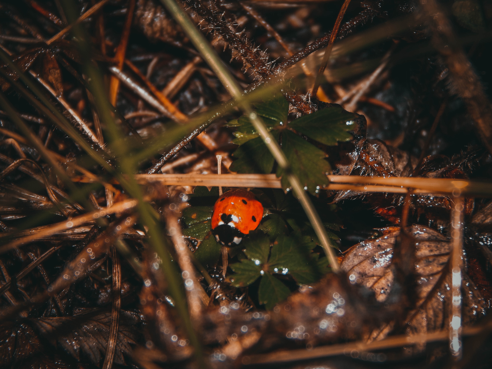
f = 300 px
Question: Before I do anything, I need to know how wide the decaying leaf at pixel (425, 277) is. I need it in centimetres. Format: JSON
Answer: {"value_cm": 1.8}

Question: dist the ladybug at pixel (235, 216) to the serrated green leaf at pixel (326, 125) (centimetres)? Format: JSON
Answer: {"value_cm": 1.8}

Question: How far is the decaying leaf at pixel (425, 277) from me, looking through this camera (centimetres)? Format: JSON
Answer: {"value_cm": 3.8}

